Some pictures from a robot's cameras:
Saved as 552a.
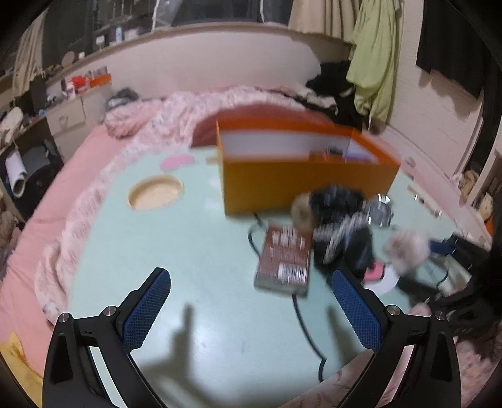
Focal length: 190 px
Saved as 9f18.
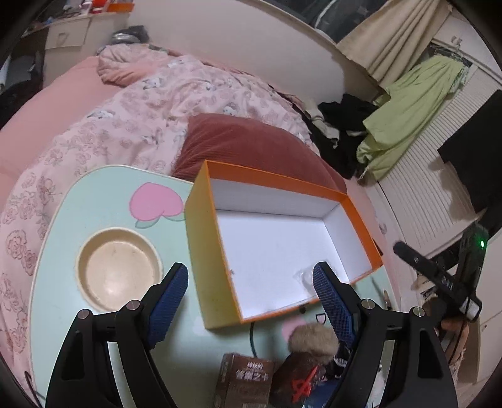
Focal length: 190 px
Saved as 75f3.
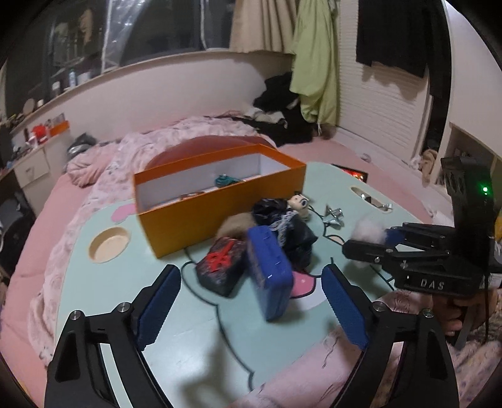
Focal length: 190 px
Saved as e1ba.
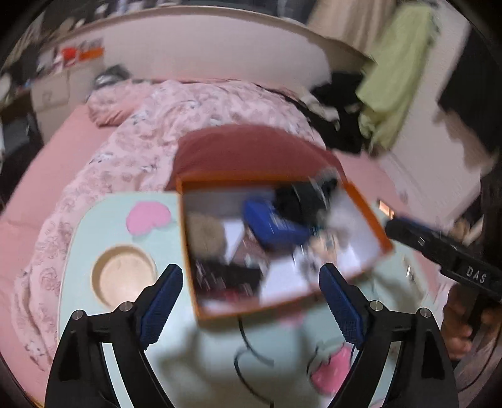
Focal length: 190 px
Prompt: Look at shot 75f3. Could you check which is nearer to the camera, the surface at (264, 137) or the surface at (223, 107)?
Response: the surface at (264, 137)

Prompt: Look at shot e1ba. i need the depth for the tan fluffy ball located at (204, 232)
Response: The camera is 19 cm from the tan fluffy ball located at (204, 232).

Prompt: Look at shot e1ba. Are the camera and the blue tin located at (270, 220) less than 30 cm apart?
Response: yes

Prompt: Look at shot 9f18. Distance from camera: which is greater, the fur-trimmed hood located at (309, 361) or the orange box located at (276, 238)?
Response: That would be the orange box.

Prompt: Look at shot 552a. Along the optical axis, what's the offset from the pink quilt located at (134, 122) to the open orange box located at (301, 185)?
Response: Depth difference is -54 cm.

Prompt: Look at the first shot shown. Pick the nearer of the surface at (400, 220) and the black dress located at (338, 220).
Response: That's the black dress located at (338, 220).

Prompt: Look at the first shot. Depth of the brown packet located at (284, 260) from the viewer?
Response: It's 15 cm away.

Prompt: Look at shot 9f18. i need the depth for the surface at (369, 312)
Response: Depth: 6 cm.

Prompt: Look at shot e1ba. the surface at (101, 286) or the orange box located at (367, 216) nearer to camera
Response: Pretty sure it's the surface at (101, 286).

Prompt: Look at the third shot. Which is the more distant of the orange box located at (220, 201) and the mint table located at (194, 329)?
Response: The more distant is the orange box.

